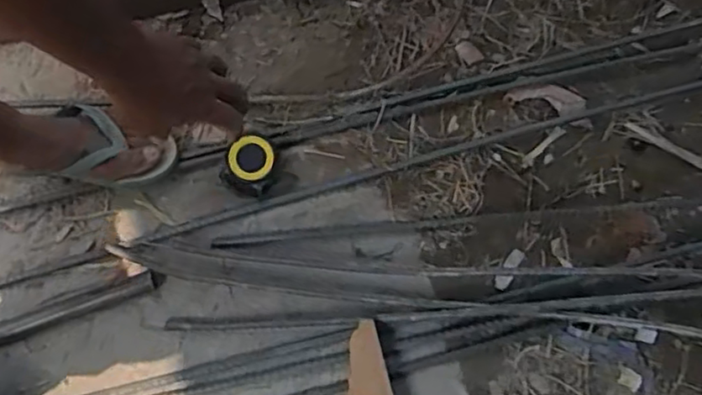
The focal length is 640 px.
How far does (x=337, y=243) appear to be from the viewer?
0.81 metres

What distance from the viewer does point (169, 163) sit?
84.2 centimetres

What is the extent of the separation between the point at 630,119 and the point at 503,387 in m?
0.42

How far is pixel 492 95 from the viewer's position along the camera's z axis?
90.3cm

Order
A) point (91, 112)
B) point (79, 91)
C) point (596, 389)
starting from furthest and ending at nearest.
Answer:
point (79, 91) → point (91, 112) → point (596, 389)

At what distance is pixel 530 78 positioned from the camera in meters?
0.91

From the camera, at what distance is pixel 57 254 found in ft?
2.73

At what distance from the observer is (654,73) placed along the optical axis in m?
0.93

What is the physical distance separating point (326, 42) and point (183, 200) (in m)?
0.31

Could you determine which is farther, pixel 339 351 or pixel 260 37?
pixel 260 37

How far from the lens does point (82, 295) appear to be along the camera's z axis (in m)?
0.81

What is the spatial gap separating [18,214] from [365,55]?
52.6 centimetres

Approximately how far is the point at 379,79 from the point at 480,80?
0.471 feet

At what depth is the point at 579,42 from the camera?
37.14 inches

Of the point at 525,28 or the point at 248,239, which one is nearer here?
the point at 248,239

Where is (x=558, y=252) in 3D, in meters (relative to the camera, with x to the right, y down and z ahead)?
(0.274, 0.072, 0.838)

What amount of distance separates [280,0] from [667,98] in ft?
1.91

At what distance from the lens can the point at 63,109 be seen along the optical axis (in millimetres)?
863

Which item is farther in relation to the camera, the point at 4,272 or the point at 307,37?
the point at 307,37

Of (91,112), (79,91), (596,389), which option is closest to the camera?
(596,389)

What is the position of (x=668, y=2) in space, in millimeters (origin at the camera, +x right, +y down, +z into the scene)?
(484, -296, 969)

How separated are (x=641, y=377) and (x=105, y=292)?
26.22 inches

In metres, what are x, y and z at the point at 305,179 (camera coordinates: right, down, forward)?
(-0.062, -0.024, 0.862)
